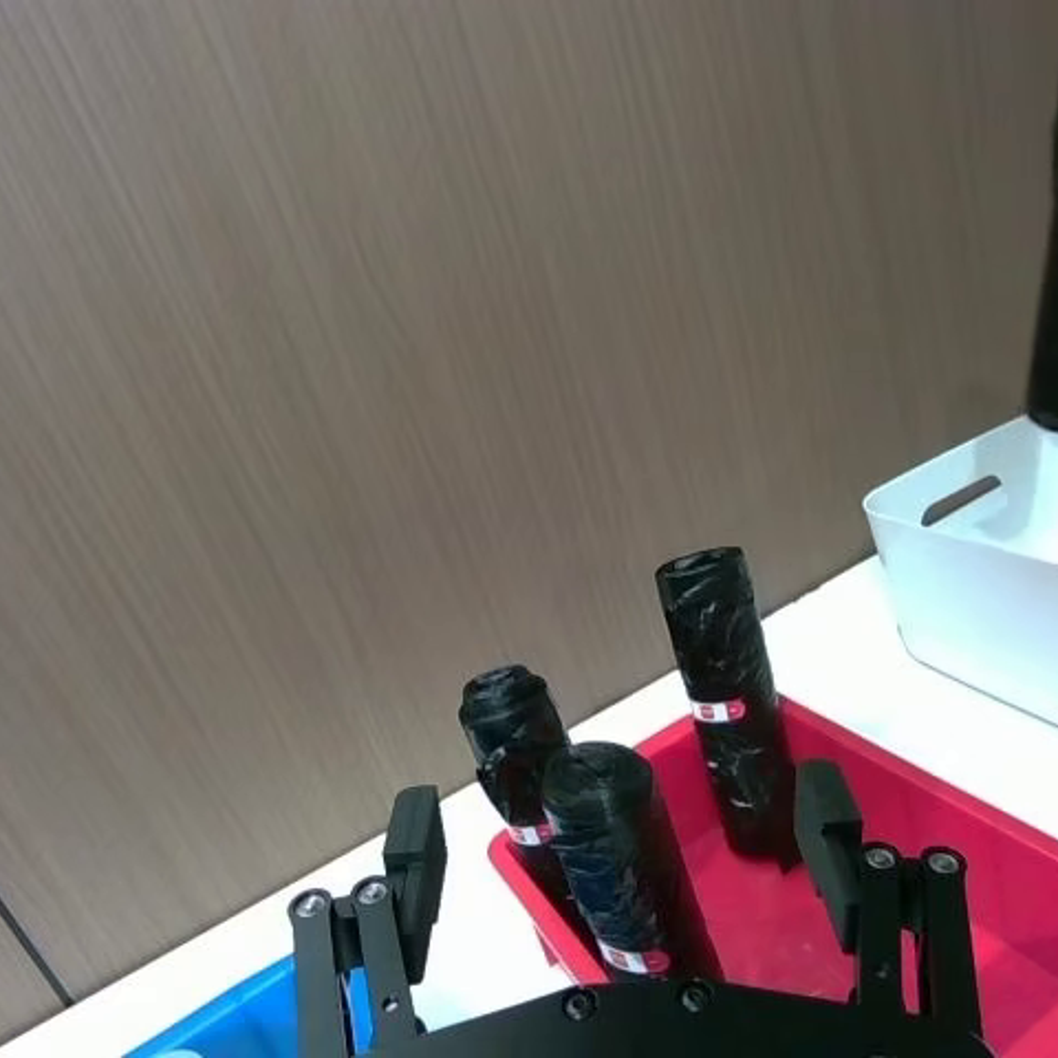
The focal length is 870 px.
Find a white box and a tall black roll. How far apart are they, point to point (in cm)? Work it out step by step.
White box: at (1017, 605), depth ≈ 46.8 cm
Tall black roll: at (616, 843), depth ≈ 29.1 cm
Difference in the image plane ≈ 23.2 cm
Depth difference = 46.8 - 29.1 = 17.7 cm
Straight-line distance = √(difference in the image plane² + depth difference²) = √(23.2² + 17.7²) = 29.2 cm
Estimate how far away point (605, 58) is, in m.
0.561
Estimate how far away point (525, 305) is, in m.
0.569
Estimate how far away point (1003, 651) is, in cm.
49.9
